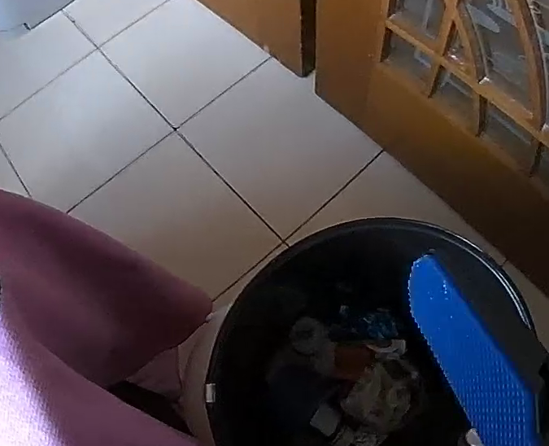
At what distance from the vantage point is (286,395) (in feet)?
1.585

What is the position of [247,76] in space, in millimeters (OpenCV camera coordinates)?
(-50, -283, 944)

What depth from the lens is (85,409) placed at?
0.188 meters

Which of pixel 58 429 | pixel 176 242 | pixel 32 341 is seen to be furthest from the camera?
pixel 176 242

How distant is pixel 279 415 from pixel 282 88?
25.03 inches

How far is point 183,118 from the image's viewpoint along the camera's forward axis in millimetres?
916

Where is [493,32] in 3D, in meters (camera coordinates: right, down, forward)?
(0.257, -0.202, 0.508)

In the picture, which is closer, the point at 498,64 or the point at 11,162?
the point at 498,64

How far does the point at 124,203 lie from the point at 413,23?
0.563m

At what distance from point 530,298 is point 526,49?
17.62 inches

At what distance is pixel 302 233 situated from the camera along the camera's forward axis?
827 mm

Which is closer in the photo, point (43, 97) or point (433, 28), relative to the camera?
point (433, 28)

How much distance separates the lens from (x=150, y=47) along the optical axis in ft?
3.225

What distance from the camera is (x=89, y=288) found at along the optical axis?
0.402 metres

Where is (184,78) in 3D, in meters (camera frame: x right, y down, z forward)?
(-0.176, -0.283, 0.950)

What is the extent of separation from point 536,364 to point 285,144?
0.821 metres

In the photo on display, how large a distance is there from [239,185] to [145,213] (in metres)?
0.168

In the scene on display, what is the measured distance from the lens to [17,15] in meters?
0.984

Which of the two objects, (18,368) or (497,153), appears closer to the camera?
(18,368)

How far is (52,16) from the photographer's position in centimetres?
104.1

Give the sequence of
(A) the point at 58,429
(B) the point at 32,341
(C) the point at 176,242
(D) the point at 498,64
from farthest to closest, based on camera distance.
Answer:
(C) the point at 176,242
(D) the point at 498,64
(B) the point at 32,341
(A) the point at 58,429

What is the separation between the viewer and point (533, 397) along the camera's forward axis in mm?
75

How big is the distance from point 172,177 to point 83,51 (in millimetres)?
390
